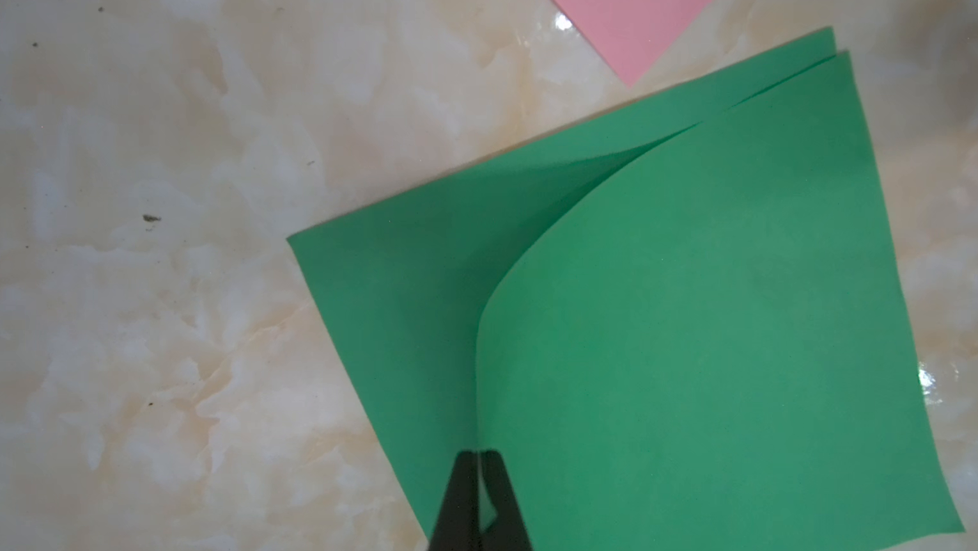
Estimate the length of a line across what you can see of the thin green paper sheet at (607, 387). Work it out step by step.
Real size ≈ 19.8 cm
Endpoints: (394, 469), (896, 278)
Apparent size = √((896 - 394)² + (469 - 278)²) = 537 px
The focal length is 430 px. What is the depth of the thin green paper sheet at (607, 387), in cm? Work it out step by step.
Depth = focal length × real size / apparent size = 430 × 19.8 / 537 = 15.9 cm
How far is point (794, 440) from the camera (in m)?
0.166
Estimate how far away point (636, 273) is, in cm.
14.8
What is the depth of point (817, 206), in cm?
14.3
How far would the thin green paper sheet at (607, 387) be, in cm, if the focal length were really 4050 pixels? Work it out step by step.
Depth = focal length × real size / apparent size = 4050 × 19.8 / 537 = 149.3 cm
